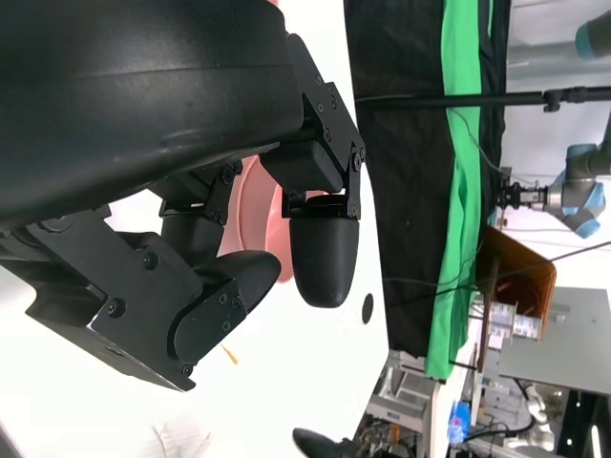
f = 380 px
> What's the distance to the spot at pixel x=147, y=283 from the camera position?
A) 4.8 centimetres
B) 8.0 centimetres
B
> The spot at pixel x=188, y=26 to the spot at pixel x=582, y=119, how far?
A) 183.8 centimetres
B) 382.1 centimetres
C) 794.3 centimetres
A
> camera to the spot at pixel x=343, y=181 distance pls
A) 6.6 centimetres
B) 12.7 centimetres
B
